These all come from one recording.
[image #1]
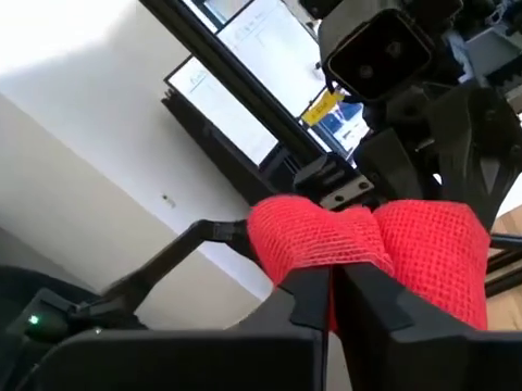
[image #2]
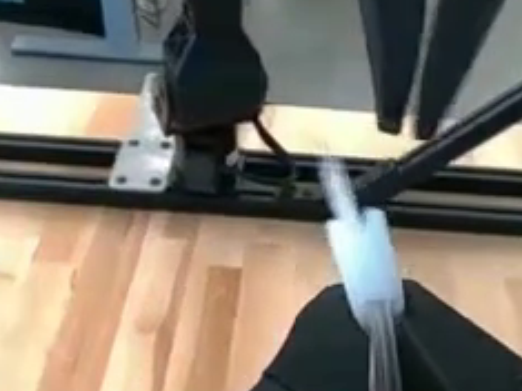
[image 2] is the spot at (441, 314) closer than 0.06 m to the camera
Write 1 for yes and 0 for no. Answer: 0
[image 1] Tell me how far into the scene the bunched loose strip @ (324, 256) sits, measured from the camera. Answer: 0.09 m
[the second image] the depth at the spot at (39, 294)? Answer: 0.58 m
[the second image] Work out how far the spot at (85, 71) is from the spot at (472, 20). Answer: 2.23 m
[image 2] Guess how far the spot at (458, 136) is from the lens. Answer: 0.58 m
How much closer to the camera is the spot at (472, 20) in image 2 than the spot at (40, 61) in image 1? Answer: 2.79 m
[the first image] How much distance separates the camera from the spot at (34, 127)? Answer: 2.66 m
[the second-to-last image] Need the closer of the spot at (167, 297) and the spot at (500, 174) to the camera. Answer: the spot at (500, 174)
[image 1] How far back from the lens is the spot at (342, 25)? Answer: 0.18 m
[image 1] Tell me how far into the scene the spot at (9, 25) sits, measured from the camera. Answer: 2.88 m
